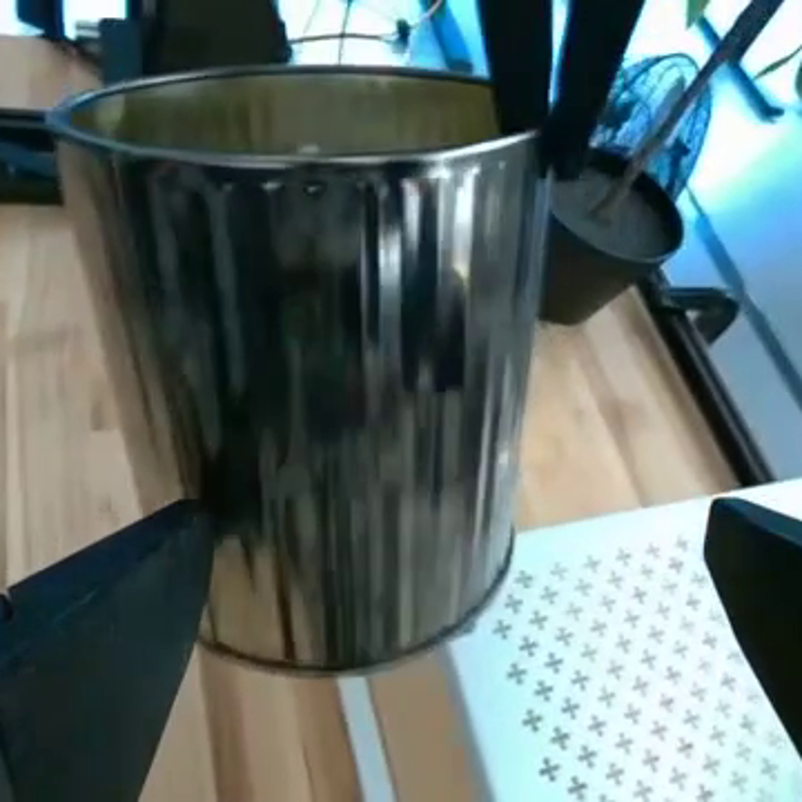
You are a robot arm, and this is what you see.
Q1. Q: in the end effector's frame, how should the end effector translate to align with the silver can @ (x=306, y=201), in centimetres?
A1. 2.2 cm to the left, 4.8 cm up.

